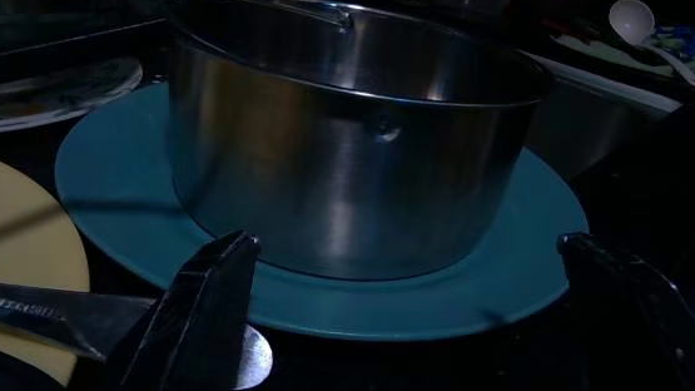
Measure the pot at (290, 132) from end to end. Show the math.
Actual size ≈ 12.4 cm
Edge pixels: (172, 112), (509, 169)
Apparent size = √((509 - 172)² + (169 - 112)²) = 342 px
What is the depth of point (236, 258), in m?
0.092
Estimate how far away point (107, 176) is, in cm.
19.0
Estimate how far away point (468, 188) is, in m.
0.174
